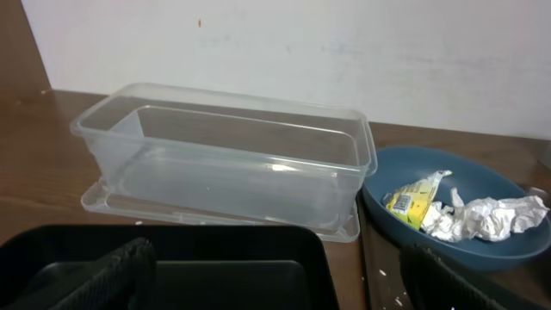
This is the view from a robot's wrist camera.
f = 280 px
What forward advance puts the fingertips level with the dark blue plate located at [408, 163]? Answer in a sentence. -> The dark blue plate is 11.9 inches ahead.
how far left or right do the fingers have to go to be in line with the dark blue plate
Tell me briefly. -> 7.8 inches to the right.
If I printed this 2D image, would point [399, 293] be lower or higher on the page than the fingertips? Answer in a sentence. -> In the 2D image, point [399, 293] appears lower than the fingertips.
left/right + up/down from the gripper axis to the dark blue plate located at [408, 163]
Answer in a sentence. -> Shift 7.8 inches to the right and 4.8 inches down.
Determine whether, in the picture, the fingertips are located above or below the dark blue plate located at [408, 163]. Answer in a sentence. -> The fingertips appear below the dark blue plate located at [408, 163] in the picture.
